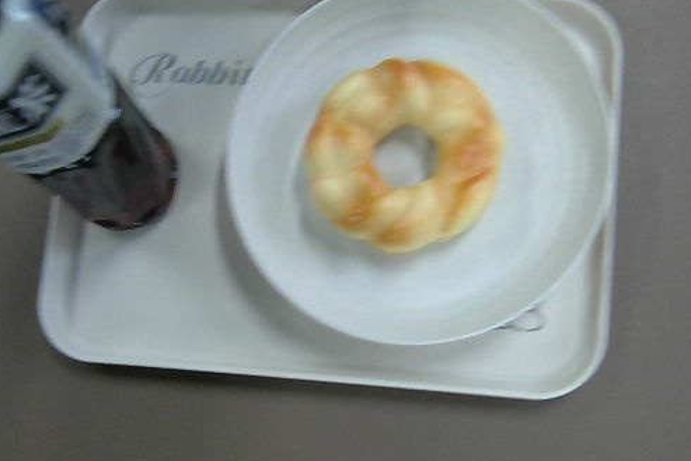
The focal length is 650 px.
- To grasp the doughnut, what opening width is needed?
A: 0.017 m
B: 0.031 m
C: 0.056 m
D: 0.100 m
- D
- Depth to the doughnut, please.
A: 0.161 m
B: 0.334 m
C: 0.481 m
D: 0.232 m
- B
